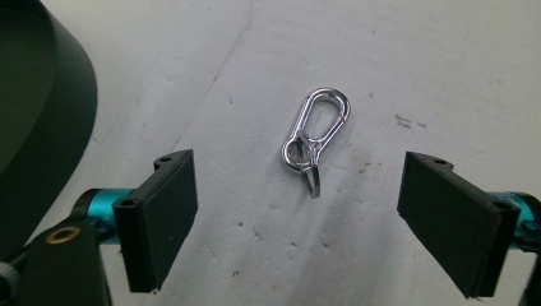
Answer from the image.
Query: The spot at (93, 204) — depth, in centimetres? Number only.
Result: 7.3
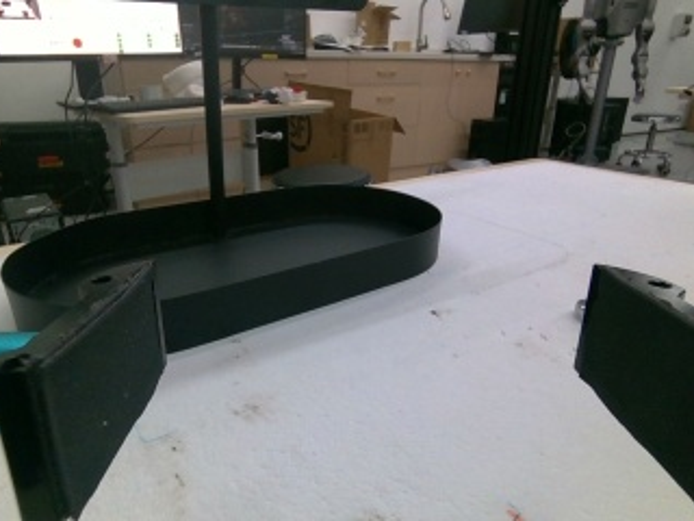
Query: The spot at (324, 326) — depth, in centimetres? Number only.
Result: 26.1
